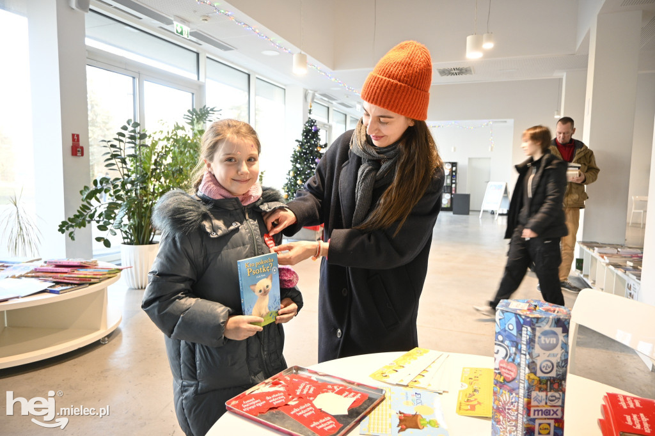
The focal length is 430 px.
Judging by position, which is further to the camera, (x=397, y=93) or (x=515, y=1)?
(x=515, y=1)

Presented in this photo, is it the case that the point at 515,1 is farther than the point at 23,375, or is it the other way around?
the point at 515,1

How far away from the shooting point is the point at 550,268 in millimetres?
3641

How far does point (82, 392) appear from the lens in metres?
2.52

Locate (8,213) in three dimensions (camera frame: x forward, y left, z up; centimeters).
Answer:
(460, 342, 4)

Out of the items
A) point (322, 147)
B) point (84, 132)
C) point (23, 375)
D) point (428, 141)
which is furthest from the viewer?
point (322, 147)

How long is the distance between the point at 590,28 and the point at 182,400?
7051mm

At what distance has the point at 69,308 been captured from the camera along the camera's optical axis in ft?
10.5

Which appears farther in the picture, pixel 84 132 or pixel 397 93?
pixel 84 132

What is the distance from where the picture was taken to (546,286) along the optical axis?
3668 millimetres

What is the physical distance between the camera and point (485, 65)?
8.18m

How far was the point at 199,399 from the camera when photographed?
4.12 feet

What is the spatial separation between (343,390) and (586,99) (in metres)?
6.17

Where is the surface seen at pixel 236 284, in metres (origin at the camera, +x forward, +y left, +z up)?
(1.27, 0.27, -0.20)

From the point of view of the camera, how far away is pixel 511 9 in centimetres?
738

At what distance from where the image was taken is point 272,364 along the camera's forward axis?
1373 mm

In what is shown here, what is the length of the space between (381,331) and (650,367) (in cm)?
266

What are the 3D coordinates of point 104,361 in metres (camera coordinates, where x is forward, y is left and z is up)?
(2.94, 1.52, -0.98)

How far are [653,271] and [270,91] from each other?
8.61m

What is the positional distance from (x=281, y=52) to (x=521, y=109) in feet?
21.9

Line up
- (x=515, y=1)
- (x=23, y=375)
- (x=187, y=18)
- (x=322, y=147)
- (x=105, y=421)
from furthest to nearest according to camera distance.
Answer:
1. (x=322, y=147)
2. (x=515, y=1)
3. (x=187, y=18)
4. (x=23, y=375)
5. (x=105, y=421)

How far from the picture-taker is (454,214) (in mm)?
15617

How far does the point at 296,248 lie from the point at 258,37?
6072mm
